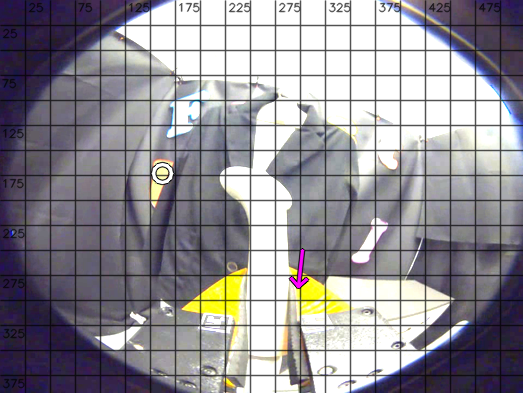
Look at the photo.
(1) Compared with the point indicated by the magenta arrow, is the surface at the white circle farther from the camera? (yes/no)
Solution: Yes.
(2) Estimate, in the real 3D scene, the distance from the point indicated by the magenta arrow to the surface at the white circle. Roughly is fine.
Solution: 91 cm.
